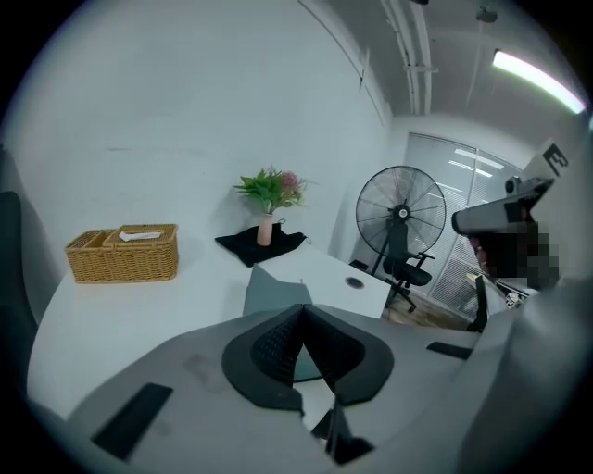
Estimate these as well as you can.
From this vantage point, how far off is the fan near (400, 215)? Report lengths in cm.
Somewhere near 100.1 cm.
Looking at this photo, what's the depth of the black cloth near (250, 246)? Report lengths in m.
Somewhere near 0.492 m.
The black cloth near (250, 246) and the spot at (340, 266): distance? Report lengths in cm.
Approximately 34.4 cm.
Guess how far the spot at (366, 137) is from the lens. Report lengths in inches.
It's about 45.0 in away.
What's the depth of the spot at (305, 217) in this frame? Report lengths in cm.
I'd say 88.7 cm.
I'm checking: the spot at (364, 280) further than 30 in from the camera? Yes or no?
No
